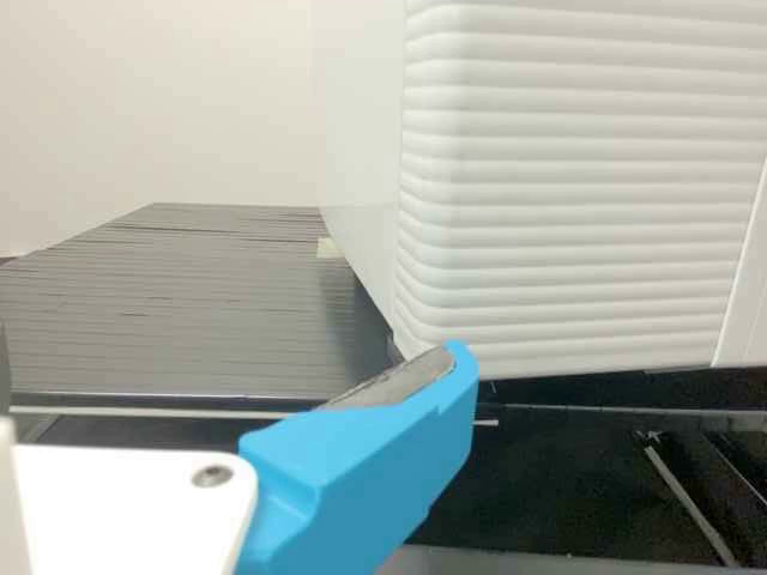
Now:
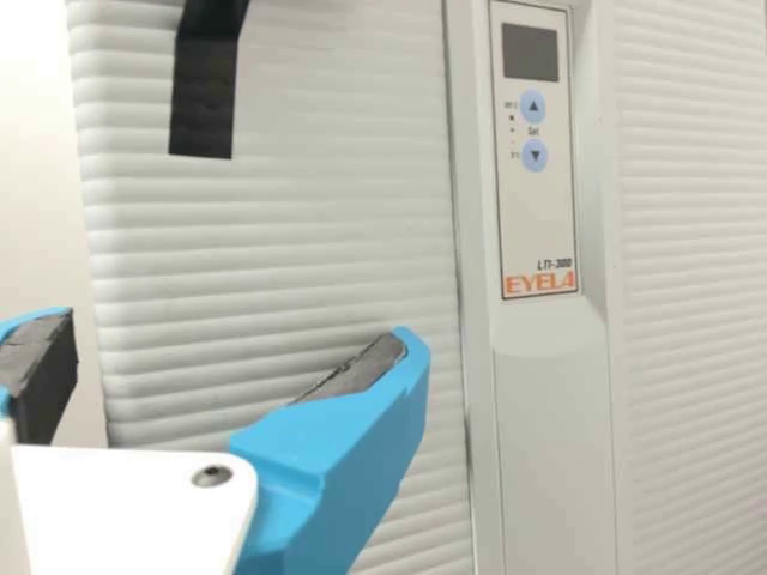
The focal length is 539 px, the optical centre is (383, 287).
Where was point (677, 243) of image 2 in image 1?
out of view
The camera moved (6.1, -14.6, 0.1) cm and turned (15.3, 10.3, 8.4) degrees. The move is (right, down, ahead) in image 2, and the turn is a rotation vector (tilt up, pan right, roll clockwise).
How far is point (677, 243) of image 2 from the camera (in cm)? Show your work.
Match in image 1: out of view, so can't triangulate
Estimated depth ≈ 20.9 cm
